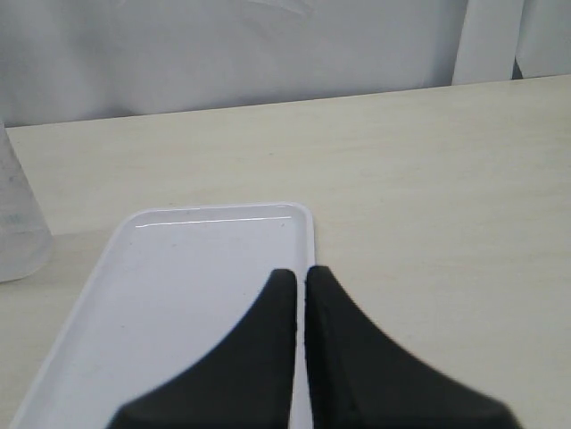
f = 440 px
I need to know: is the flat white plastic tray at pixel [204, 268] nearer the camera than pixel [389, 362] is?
Nope
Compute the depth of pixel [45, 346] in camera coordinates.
Around 34.3 centimeters
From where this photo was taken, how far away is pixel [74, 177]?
Around 56.2 centimeters
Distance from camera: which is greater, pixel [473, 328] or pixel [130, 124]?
Pixel [130, 124]
